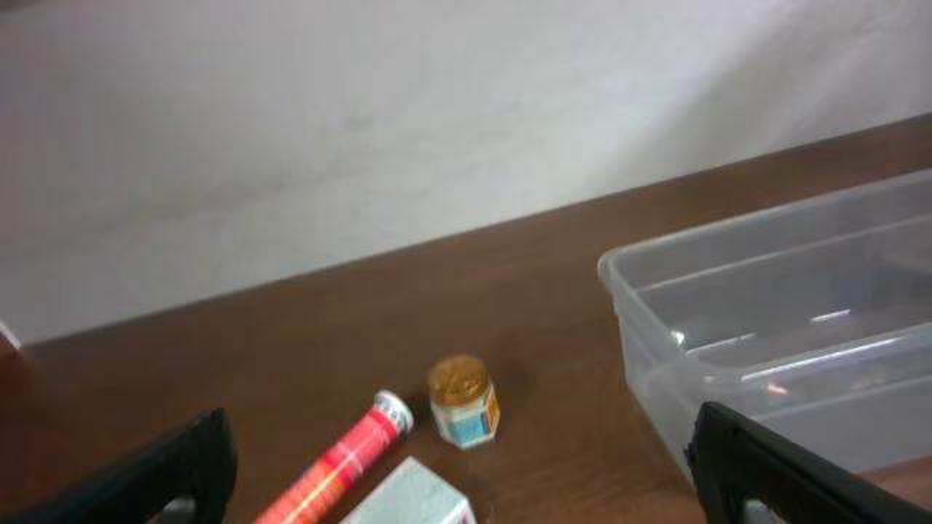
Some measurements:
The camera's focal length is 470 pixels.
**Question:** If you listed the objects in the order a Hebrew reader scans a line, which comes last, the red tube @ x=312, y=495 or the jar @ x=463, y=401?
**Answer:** the red tube

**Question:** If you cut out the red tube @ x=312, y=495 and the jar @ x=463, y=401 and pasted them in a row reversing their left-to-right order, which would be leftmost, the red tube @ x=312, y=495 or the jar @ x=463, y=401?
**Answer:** the jar

